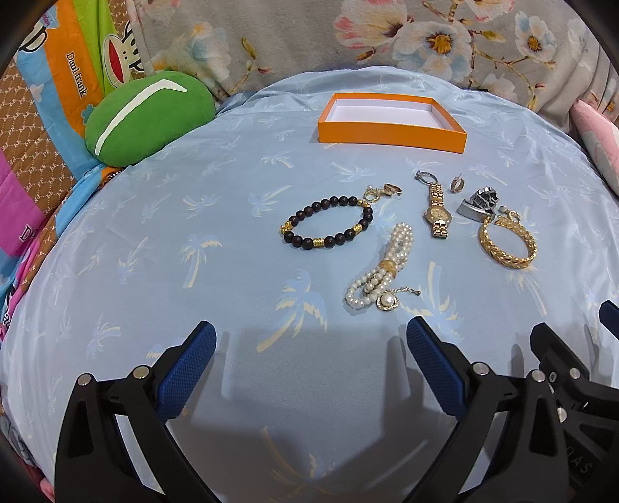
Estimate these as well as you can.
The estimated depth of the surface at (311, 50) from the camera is 43.0 cm.
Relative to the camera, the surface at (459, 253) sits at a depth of 15.2 cm.
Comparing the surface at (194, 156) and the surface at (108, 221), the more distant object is the surface at (194, 156).
